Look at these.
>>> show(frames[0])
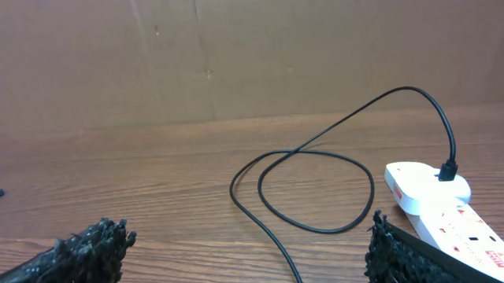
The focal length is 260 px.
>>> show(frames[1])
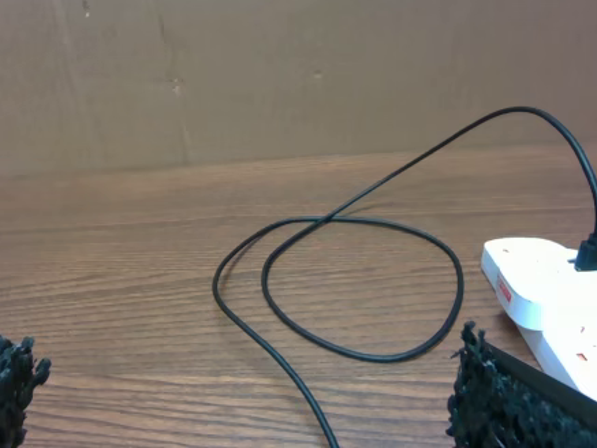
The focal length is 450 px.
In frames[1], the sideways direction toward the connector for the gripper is right.
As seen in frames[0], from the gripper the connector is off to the right.
